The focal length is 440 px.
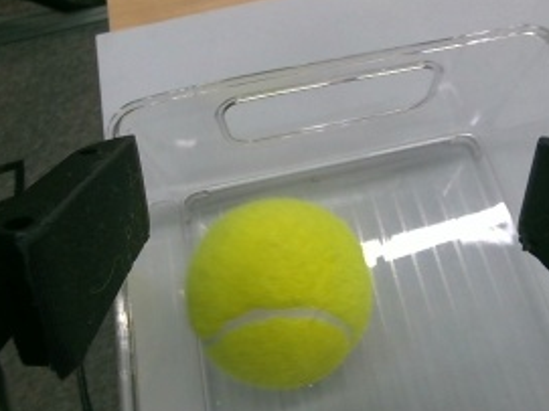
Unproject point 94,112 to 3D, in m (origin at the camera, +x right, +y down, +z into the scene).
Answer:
(-0.426, -0.223, 1.071)

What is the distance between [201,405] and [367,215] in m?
0.109

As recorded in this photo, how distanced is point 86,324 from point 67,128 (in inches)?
43.38

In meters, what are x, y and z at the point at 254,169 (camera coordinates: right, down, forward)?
(-0.009, -0.018, 0.215)

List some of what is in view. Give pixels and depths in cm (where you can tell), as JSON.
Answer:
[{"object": "clear plastic tray", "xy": [503, 84]}, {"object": "tennis ball", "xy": [280, 292], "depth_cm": 14.0}]

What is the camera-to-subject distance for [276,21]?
0.255 m

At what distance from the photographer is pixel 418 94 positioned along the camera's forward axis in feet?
0.736

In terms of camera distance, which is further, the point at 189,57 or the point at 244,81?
the point at 189,57

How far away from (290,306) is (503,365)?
0.101 m

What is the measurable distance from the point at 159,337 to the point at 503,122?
0.194 m

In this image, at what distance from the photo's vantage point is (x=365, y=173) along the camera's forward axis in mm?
212

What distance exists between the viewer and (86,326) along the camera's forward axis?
0.078m

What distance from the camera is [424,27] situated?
24.2cm

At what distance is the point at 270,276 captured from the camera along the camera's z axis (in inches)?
5.51

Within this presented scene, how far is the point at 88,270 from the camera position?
7.9cm

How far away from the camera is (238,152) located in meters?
0.206

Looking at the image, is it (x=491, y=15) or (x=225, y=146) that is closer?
(x=225, y=146)

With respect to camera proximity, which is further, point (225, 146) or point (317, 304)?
point (225, 146)
